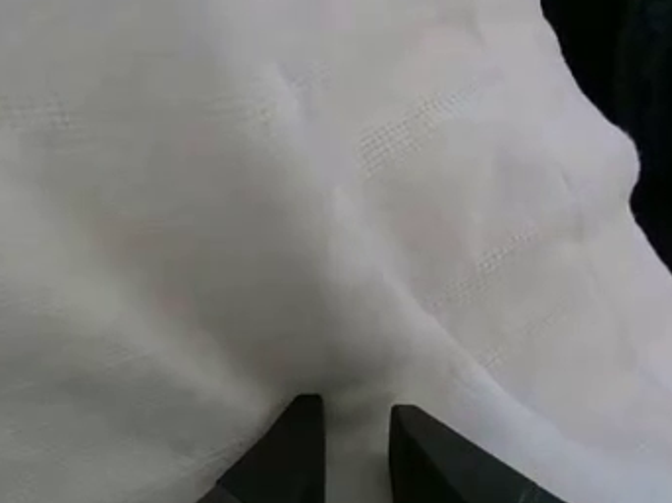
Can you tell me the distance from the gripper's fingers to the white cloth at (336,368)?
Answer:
about 0.012 metres
